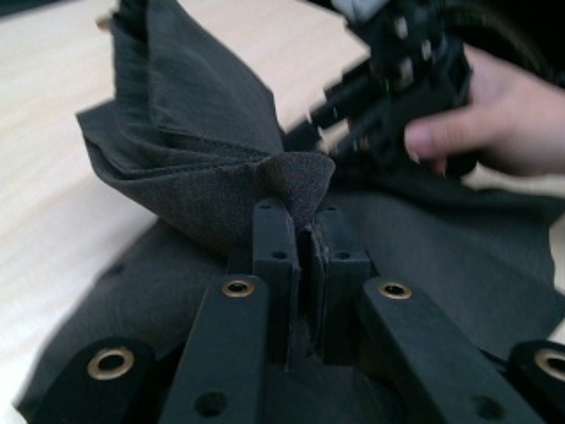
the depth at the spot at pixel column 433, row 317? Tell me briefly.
The spot at pixel column 433, row 317 is at a depth of 0.066 meters.
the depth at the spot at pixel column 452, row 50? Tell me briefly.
The spot at pixel column 452, row 50 is at a depth of 0.218 meters.
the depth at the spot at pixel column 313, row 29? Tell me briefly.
The spot at pixel column 313, row 29 is at a depth of 0.490 meters.
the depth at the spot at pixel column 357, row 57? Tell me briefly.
The spot at pixel column 357, row 57 is at a depth of 0.457 meters.
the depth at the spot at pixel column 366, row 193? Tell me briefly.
The spot at pixel column 366, row 193 is at a depth of 0.277 meters.
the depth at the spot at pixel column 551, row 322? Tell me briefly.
The spot at pixel column 551, row 322 is at a depth of 0.240 meters.
